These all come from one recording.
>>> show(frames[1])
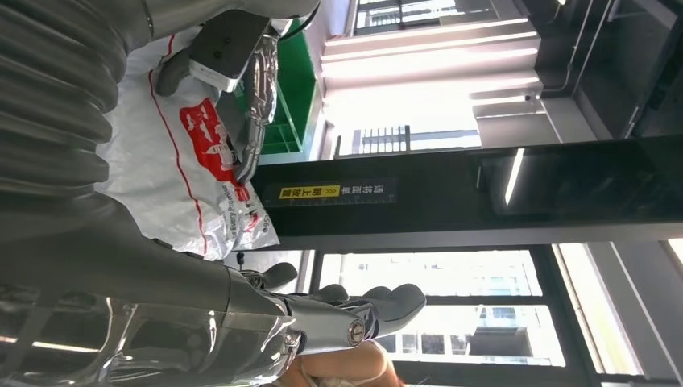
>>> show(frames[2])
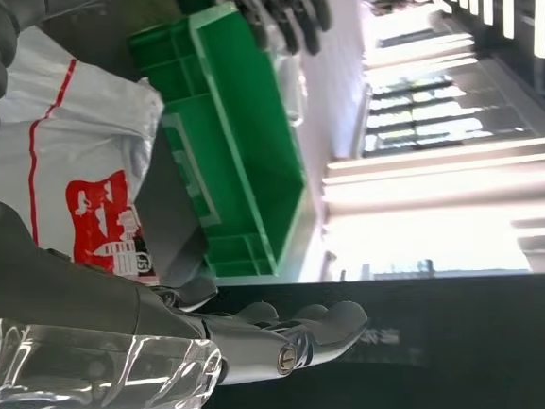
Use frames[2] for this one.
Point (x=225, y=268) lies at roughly 67.3 centimeters from the camera.
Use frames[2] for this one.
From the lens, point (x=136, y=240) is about 34.5 centimeters away.
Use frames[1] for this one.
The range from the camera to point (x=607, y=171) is 44.8 centimeters.
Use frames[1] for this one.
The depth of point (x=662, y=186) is 42.1 centimeters.
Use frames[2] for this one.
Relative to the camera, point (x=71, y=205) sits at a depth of 32.0 centimeters.
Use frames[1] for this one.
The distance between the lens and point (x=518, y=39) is 426.9 centimeters.
